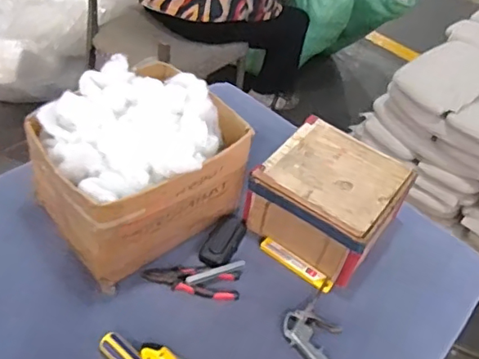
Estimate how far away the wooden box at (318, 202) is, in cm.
93.5
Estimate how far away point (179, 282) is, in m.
0.855
